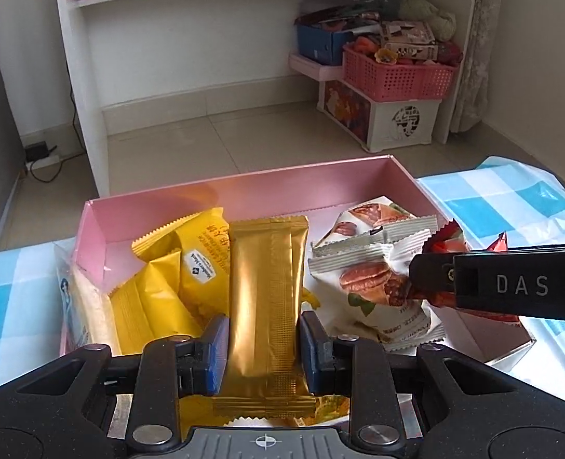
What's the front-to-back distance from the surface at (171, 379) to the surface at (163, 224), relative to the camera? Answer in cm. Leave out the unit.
21.8
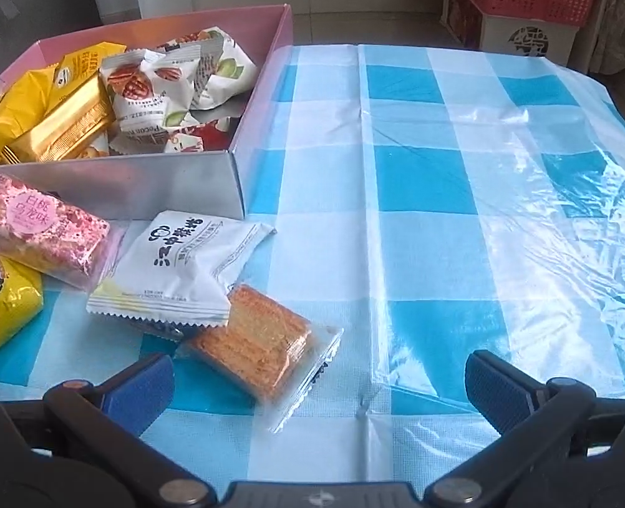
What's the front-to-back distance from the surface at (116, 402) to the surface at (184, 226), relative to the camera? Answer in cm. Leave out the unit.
12.1
